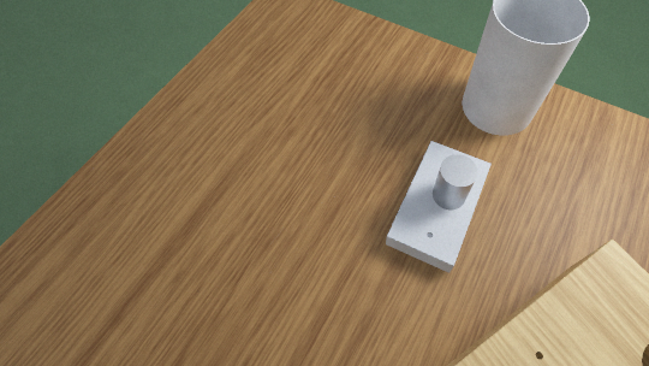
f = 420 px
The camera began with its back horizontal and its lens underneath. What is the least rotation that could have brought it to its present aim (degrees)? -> 28
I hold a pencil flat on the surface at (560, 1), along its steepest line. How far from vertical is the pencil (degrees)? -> 0
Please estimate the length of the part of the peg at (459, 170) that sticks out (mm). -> 44
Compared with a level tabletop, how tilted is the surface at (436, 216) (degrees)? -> 0
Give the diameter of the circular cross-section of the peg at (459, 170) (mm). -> 30
